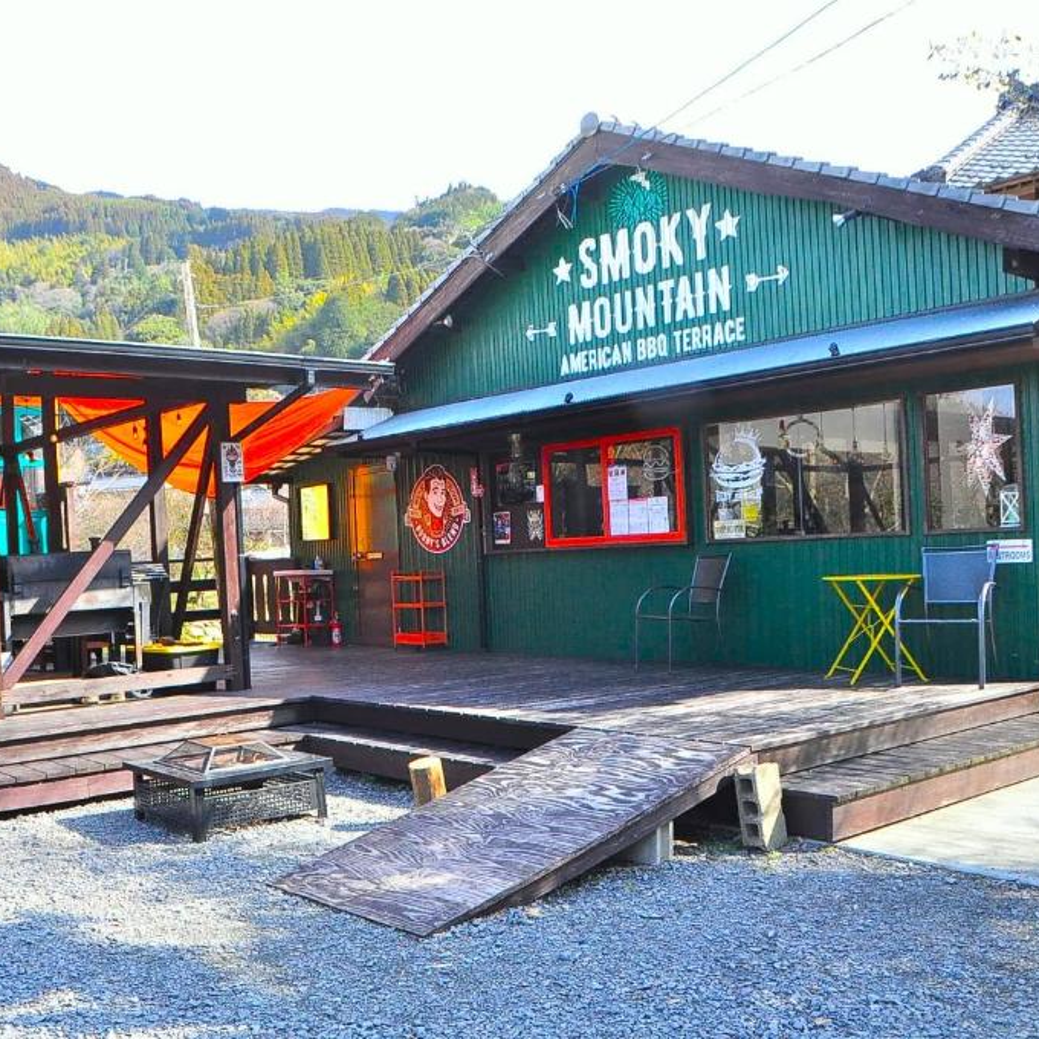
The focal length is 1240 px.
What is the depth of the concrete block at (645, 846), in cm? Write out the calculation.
Endpoints: (620, 860), (673, 825)
Actual size ≈ 25.5 cm
Size in pixels = sqrt((673 - 620)^2 + (860 - 825)^2) = 64 px
Distance = focal length * actual size / size in pixels = 1240 * 25.5 / 64 = 494.1 cm
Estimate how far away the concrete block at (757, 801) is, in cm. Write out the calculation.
Endpoints: (755, 762), (766, 852)
Actual size ≈ 36.7 cm
Size in pixels = sqrt((766 - 755)^2 + (852 - 762)^2) = 91 px
Distance = focal length * actual size / size in pixels = 1240 * 36.7 / 91 = 500.1 cm
